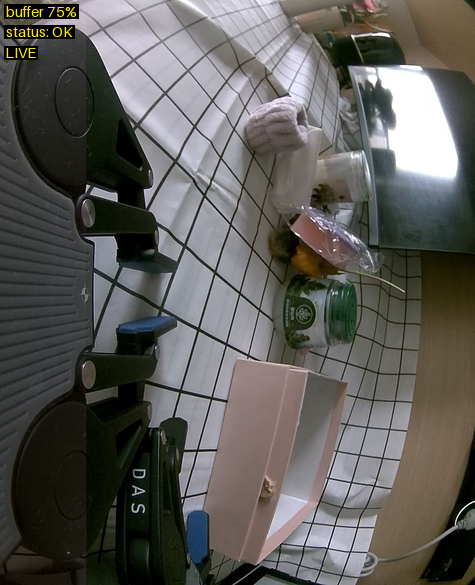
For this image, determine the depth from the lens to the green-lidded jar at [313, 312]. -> Roughly 25.7 centimeters.
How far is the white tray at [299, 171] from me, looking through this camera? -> The depth is 26.5 centimeters.
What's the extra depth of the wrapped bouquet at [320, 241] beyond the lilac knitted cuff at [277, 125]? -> The gap is 3.7 centimeters.
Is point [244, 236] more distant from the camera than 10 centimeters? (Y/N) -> Y.
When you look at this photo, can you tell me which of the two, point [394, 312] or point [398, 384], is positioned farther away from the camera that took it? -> Point [394, 312] sits farther back.
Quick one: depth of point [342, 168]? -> It's 30.5 centimeters away.
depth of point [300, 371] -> Approximately 20.4 centimeters.
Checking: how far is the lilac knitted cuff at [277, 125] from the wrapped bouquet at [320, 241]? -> About 11.8 centimeters.
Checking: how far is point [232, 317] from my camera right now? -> The camera is 22.9 centimeters from point [232, 317].
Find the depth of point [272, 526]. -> Looks like 23.4 centimeters.
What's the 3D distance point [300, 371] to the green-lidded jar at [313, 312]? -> My estimate is 7.3 centimeters.
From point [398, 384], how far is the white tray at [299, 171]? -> Looks like 35.5 centimeters.
